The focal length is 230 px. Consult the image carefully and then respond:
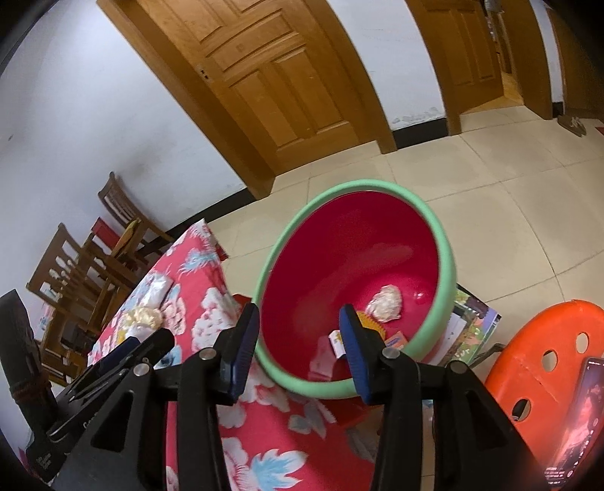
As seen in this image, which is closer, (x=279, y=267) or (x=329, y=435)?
(x=329, y=435)

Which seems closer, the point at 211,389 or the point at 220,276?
the point at 211,389

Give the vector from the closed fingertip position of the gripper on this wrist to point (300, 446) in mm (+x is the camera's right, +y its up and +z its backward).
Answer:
(-1, -115, -3)

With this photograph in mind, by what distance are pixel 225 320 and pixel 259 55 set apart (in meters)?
1.417

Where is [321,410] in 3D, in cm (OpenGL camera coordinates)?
(2.3, -17.6, -21.0)

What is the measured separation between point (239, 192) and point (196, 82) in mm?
839

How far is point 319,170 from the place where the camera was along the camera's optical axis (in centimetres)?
143.8

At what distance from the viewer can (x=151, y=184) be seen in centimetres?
152.0

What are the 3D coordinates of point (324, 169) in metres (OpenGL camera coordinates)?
(0.155, 0.512, -1.412)

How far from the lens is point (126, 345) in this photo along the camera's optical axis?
0.554 ft

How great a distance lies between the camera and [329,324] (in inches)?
15.80

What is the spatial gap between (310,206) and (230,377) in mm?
271

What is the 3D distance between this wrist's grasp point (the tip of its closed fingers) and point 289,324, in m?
0.216

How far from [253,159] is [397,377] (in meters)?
1.590

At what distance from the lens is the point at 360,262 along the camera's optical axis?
15.52 inches

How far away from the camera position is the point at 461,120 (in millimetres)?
1050

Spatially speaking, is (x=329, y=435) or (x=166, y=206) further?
(x=166, y=206)

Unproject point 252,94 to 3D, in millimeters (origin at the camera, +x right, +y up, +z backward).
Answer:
(-298, 966, -1181)

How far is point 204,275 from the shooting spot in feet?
1.065

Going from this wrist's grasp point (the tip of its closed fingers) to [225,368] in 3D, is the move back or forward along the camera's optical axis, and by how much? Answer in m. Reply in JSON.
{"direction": "back", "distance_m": 0.057}

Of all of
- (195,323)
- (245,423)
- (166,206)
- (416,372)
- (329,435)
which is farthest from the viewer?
(166,206)

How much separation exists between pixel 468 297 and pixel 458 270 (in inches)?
14.32

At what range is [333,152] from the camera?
1466 millimetres

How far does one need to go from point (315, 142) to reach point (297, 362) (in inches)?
56.50

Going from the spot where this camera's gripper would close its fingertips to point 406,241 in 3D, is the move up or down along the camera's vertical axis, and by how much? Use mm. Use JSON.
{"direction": "up", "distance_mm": 50}

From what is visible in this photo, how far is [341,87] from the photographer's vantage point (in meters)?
1.107

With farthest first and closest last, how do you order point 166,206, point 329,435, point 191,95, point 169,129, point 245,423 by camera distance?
point 166,206, point 169,129, point 191,95, point 329,435, point 245,423
